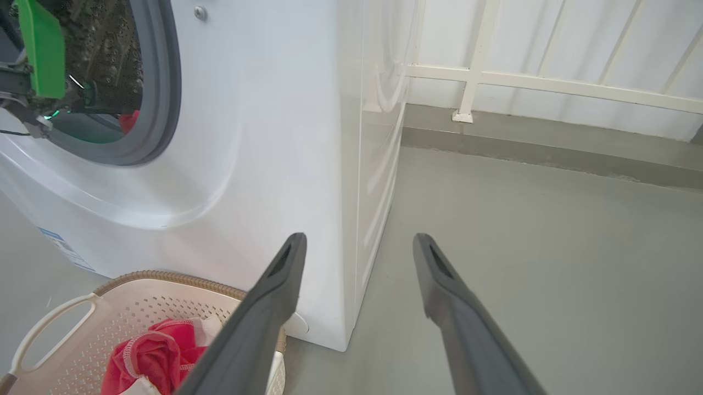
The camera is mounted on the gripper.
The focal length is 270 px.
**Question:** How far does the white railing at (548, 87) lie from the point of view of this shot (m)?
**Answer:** I'd say 0.910 m.

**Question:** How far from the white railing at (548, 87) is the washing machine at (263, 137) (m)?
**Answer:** About 1.111 m, straight-line.

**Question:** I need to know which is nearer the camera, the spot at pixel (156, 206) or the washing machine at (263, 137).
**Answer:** The washing machine at (263, 137) is nearer.

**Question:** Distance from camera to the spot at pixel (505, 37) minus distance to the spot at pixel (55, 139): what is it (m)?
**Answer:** The spot at pixel (505, 37) is 0.612 m farther back.

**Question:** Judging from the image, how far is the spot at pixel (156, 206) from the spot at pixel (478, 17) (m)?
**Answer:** approx 1.123 m

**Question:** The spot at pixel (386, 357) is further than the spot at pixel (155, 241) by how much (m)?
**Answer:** Roughly 0.087 m.

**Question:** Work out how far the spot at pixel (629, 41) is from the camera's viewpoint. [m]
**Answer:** 0.817 m from the camera.

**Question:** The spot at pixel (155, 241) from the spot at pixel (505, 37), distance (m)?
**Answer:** It's about 1.212 m.

